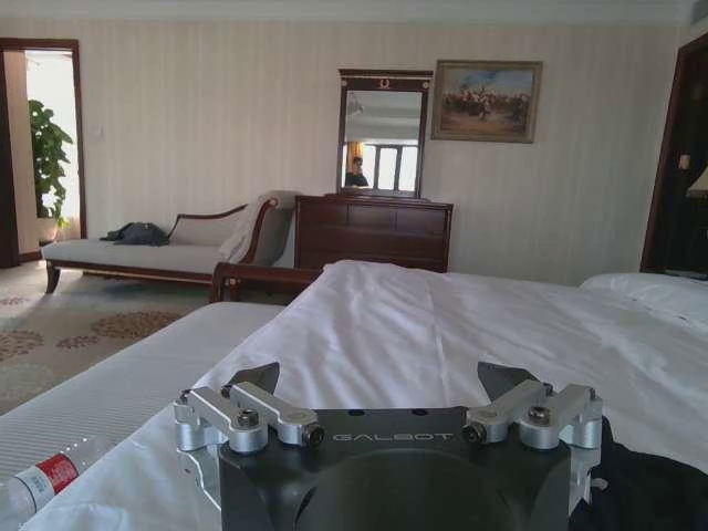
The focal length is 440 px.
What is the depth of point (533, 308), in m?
1.187
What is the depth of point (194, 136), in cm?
380.2
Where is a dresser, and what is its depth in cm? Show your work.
Position in the image: (373, 230)
Edge pixels: (295, 233), (449, 233)
Apparent size = 449 - 295 = 154 px
True size ~ 115.0 cm
Distance from the camera = focal length * true size / apparent size = 440 * 115.0 / 154 = 328.6 cm
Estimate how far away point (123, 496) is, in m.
0.377
